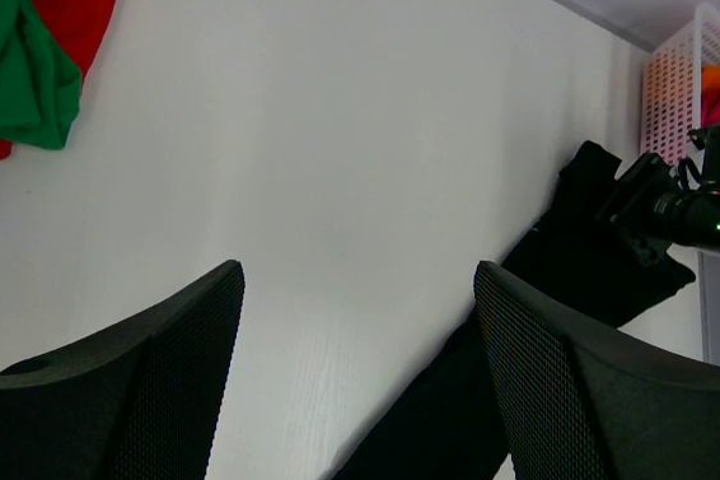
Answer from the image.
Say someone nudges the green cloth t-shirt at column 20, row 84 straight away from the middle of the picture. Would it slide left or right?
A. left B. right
A.

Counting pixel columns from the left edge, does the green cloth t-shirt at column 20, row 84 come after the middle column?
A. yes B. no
B.

